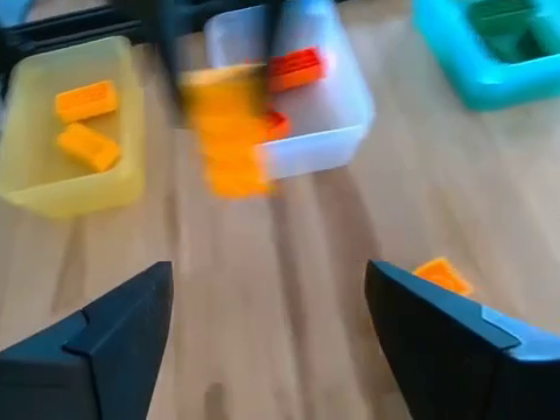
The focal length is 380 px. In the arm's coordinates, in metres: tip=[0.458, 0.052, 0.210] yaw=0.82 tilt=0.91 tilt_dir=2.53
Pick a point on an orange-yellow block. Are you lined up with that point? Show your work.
Orange-yellow block: pixel (83, 141)
Where the gripper would land if lowered vertically: (298, 376)
Error right in the image ≈ -0.211 m
Error up in the image ≈ 0.233 m
Image right, in the arm's axes = (cos(yaw), sin(yaw)) = (cos(0.82), sin(0.82)) = (0.682, 0.731)
Image up, in the arm's axes = (-sin(yaw), cos(yaw)) = (-0.731, 0.682)
Move = error right × image right + error up × image up = -0.211 × (0.682, 0.731) + 0.233 × (-0.731, 0.682) = (-0.314, 0.005) m
Goal = tip + move = (0.458, 0.052) + (-0.314, 0.005) = (0.144, 0.057) m
Length of the move = √((-0.314)² + 0.005²) = 0.314 m
Lined up (within 0.02 m)? 0.314 ≥ 0.02, so no
